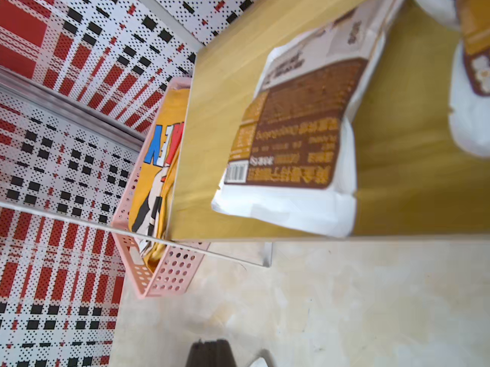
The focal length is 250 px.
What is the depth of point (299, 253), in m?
0.313
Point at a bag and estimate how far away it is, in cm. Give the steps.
Pixel: (289, 178)
Edge pixels: (280, 225), (325, 25)
Size in the image = √((325 - 280)² + (225 - 25)²) = 205 px
Real size ≈ 10.9 cm
Distance = focal length · real size / size in the image = 250 · 10.9 / 205 = 13.3 cm
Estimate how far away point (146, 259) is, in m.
0.426
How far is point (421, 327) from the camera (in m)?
0.214
